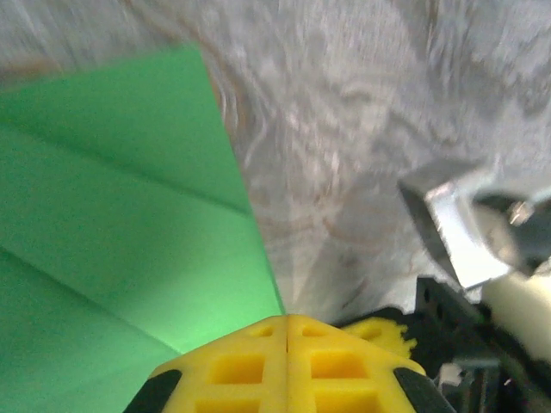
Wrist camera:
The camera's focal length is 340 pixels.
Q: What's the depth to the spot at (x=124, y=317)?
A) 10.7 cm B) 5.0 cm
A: A) 10.7 cm
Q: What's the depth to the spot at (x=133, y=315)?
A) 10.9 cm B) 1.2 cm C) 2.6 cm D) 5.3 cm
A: A) 10.9 cm
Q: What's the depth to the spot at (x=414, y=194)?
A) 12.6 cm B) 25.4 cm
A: A) 12.6 cm
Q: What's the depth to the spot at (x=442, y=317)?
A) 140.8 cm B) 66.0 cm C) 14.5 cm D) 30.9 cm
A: C) 14.5 cm
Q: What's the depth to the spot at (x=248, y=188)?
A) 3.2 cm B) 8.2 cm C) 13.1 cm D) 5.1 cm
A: C) 13.1 cm
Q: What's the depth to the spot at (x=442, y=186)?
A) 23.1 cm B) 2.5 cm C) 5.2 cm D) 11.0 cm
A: D) 11.0 cm
